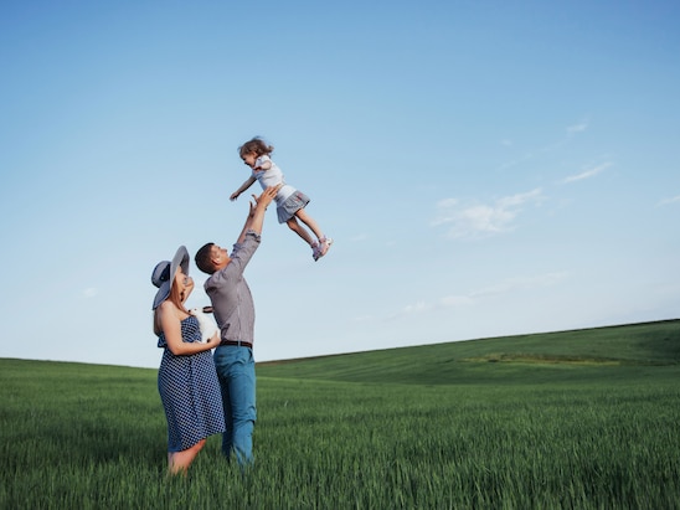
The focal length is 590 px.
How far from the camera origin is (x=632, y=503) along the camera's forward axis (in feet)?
10.8

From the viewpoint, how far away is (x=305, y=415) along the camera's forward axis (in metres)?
11.8

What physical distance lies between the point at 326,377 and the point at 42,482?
47.3m

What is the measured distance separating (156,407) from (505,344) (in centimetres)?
5046

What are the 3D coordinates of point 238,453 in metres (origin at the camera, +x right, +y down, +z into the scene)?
(-0.85, 1.68, 4.95)

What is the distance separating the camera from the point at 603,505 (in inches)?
123

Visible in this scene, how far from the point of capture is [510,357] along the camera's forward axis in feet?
153

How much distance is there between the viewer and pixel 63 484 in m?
4.31

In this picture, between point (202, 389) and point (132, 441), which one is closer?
point (202, 389)

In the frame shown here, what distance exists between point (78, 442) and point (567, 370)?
36.1m

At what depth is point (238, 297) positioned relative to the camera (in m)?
5.06

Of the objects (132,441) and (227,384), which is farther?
(132,441)

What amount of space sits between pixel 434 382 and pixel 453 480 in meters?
35.7

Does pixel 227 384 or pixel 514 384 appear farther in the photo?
pixel 514 384

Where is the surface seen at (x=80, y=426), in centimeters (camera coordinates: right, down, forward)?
(-411, 271, 923)

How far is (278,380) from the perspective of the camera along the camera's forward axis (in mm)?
33524

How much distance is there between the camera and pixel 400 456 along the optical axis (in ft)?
18.0

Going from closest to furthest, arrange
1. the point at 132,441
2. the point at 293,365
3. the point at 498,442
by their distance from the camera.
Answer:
the point at 498,442 < the point at 132,441 < the point at 293,365

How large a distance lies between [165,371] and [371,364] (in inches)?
2157

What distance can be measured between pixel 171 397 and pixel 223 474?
807mm

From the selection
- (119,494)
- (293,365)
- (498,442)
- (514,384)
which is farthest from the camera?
(293,365)

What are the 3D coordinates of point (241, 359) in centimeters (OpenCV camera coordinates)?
(-85, 89, 502)

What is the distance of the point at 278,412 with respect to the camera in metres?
12.8
